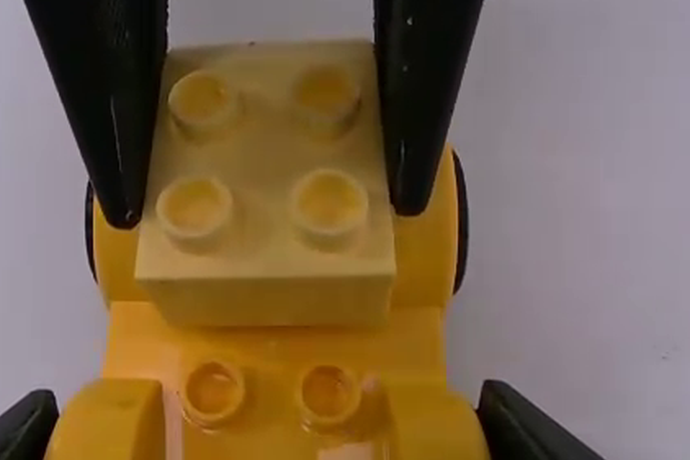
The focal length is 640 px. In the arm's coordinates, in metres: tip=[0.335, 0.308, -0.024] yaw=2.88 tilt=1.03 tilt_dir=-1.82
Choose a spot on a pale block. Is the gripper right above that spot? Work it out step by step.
Pale block: pixel (264, 190)
Where the gripper would land: (270, 426)
Offset right in the picture ≈ 0.000 m
Offset up in the picture ≈ 0.026 m
Picture right, in the arm's axes = (cos(yaw), sin(yaw)) = (cos(2.88), sin(2.88)) = (-0.966, 0.259)
Picture up, in the arm's axes = (-sin(yaw), cos(yaw)) = (-0.259, -0.966)
Move = offset right × picture right + offset up × picture up = 0.000 × (-0.966, 0.259) + 0.026 × (-0.259, -0.966) = (-0.007, -0.025) m
Target = tip + move = (0.335, 0.308) + (-0.007, -0.025) = (0.328, 0.283) m
Distance to move = √((-0.007)² + (-0.025)²) = 0.026 m
Lined up (within 0.02 m)? 0.026 ≥ 0.02, so no
